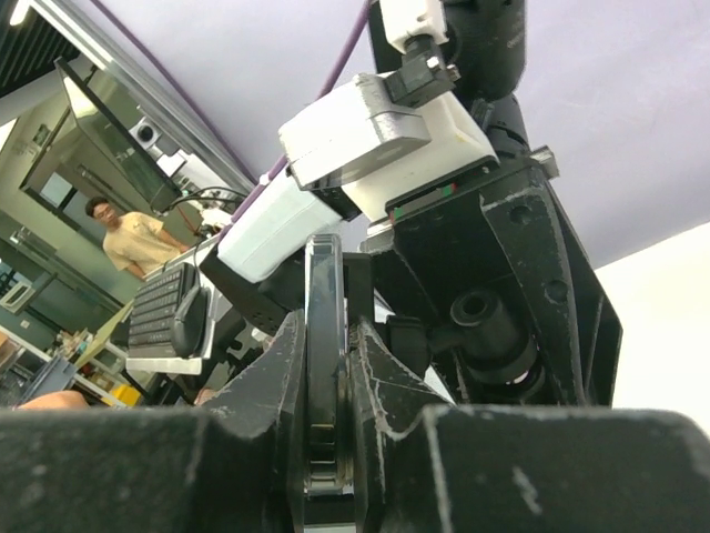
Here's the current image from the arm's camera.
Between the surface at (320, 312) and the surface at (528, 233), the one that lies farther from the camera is the surface at (528, 233).
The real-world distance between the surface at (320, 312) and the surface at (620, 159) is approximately 25.8 inches.
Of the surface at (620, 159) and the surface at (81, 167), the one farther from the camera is the surface at (81, 167).
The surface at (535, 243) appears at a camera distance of 6.7 inches.
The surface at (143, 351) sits 32.9 inches from the camera.
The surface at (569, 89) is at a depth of 23.7 inches.
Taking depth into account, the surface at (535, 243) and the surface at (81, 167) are 222.4 inches apart.
